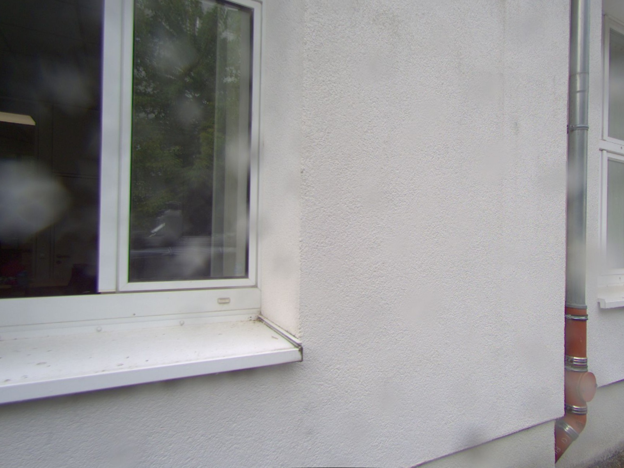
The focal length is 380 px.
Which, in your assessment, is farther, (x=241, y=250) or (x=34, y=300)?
(x=34, y=300)

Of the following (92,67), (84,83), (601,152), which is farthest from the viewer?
(601,152)

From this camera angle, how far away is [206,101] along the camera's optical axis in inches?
78.4

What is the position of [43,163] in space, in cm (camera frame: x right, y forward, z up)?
(-355, 536, 90)

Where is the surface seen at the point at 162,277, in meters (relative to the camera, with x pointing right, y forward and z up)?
(-2.12, 5.61, -0.59)

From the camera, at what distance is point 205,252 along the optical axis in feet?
7.17

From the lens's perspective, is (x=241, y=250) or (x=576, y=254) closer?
(x=241, y=250)

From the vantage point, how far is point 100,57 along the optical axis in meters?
1.30

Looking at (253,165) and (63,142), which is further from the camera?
(63,142)

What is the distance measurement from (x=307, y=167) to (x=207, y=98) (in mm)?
1014

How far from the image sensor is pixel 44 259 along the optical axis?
5357 mm

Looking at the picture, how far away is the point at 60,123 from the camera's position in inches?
215

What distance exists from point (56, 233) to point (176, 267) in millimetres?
1585

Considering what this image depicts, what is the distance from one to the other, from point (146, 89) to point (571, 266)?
2313 mm

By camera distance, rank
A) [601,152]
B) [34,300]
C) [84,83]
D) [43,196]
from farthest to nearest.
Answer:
[43,196]
[34,300]
[601,152]
[84,83]

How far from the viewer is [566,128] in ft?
6.93

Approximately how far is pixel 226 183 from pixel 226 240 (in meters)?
0.30

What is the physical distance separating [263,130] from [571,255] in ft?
6.10

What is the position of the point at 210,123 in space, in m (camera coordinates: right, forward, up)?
(-0.56, 2.18, 0.59)

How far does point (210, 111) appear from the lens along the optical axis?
86.6 inches

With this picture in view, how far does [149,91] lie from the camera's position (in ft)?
4.87

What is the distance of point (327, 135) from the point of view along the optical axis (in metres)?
1.47

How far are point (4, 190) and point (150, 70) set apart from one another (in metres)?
7.77
